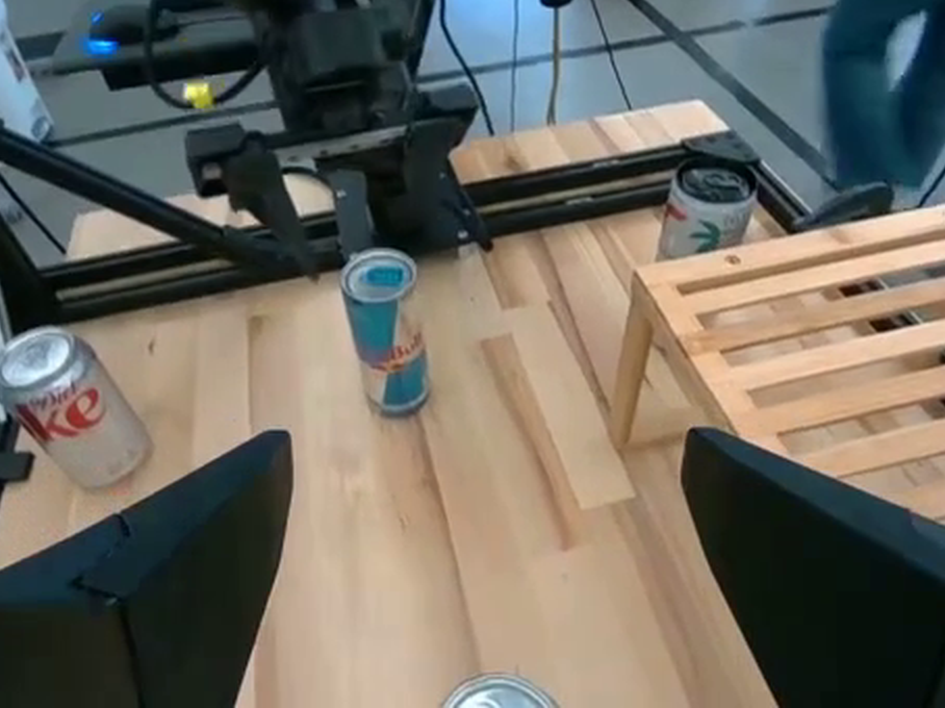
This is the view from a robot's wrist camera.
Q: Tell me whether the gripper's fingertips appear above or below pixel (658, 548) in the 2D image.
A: In the 2D image, the gripper's fingertips are above pixel (658, 548).
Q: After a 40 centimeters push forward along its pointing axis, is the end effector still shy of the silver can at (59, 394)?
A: No.
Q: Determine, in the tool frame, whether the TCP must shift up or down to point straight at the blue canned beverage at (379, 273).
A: Move down.
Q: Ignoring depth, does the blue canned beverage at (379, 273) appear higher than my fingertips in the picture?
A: Yes.
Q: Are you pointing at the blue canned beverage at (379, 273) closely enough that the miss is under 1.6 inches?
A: No.
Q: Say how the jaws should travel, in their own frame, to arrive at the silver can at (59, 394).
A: Move 10.2 inches left, 5.4 inches down and 12.2 inches forward.
